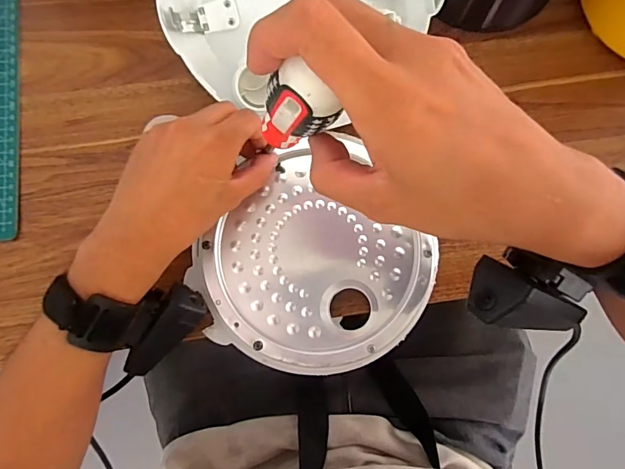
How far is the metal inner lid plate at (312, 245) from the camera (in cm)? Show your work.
Edges: (225, 214), (402, 342)
Real span ~ 17.9 cm
Span in pixels = sqrt((402 - 225)**2 + (342 - 214)**2) = 218 px
Focal length ~ 440 px
Distance = focal length * real span / span in pixels = 440 * 17.9 / 218 = 36.1 cm
